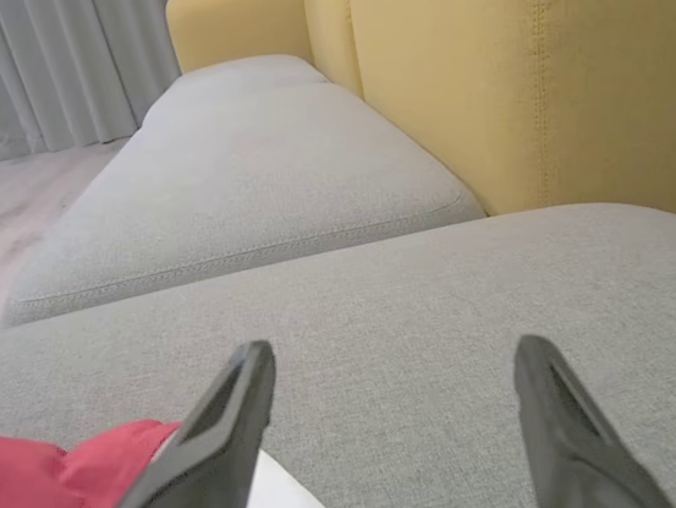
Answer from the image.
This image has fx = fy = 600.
Point column 208, row 497 lies at roughly eight centimetres from the camera.
The direct distance between point column 668, row 449 and point column 330, row 408 works out to fifteen centimetres.
From the camera, point column 47, row 6 is more distant than point column 668, row 449 by three hundred twenty-four centimetres.
In camera coordinates, point column 478, row 440 has a depth of twenty-five centimetres.
